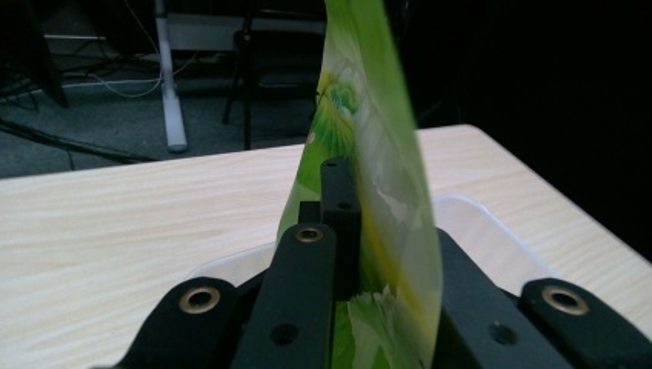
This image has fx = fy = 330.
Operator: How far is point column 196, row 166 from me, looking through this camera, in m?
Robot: The depth is 0.373 metres.
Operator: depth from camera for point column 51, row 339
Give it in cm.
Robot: Close to 22.4 centimetres.
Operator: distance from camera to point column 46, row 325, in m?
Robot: 0.230 metres from the camera.
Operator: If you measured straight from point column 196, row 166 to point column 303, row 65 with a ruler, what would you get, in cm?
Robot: 80.9 centimetres or so.
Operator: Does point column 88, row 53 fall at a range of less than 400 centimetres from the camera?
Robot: yes
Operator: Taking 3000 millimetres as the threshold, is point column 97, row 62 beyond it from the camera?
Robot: no
